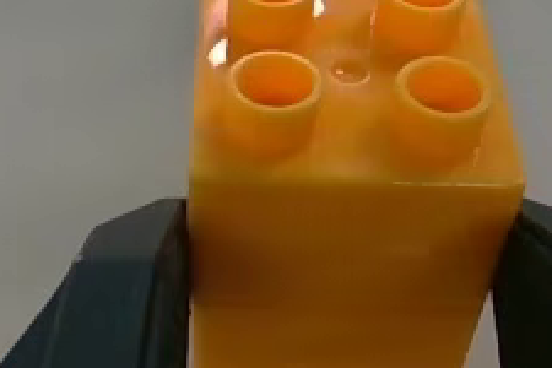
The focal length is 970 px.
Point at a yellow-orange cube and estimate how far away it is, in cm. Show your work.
Location: (356, 168)
Endpoints: (190, 175), (524, 181)
Apparent span = √((524 − 190)² + (181 − 175)²) = 334 px
Physical span ≈ 3.2 cm
Distance from the camera = focal length × physical span ÷ apparent span = 970 × 3.2 ÷ 334 = 9.3 cm
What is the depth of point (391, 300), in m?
0.102
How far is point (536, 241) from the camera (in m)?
0.090
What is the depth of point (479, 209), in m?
0.093
